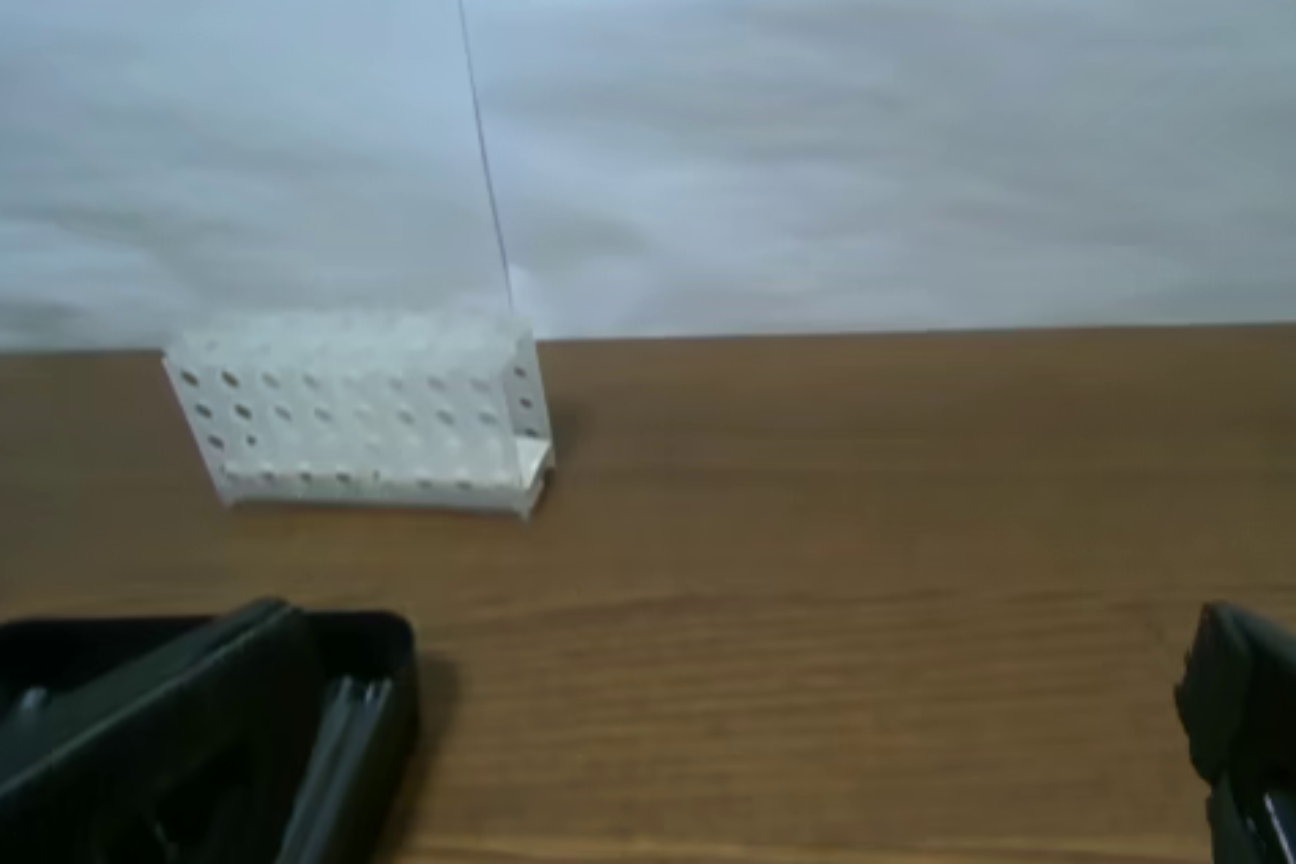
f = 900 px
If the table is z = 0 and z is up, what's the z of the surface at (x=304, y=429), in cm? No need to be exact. 5 cm
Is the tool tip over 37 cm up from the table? no
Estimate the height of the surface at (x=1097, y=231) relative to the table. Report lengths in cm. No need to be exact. 7 cm
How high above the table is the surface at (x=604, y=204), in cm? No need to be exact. 10 cm
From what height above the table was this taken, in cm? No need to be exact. 29 cm
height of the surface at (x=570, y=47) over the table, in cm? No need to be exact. 20 cm
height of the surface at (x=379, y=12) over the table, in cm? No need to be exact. 22 cm
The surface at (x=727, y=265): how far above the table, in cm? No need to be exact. 5 cm
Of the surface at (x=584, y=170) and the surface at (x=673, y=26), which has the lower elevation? the surface at (x=584, y=170)
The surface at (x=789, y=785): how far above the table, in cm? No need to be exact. 0 cm
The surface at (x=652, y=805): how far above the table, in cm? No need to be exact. 0 cm
